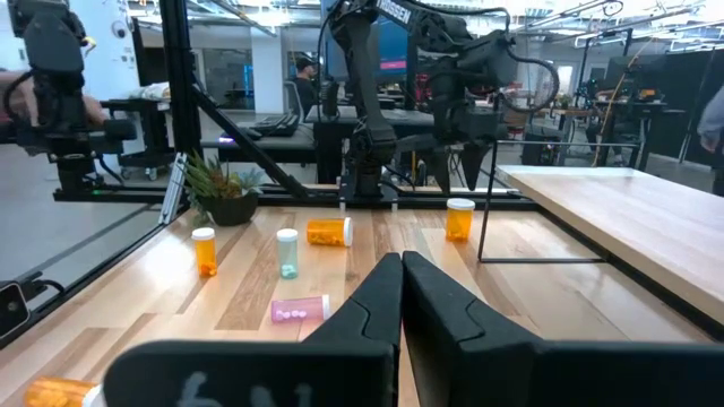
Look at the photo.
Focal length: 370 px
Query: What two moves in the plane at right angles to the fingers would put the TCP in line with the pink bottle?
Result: left by 8.3cm, down by 20.9cm
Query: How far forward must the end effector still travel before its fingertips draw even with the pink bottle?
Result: 26.3cm
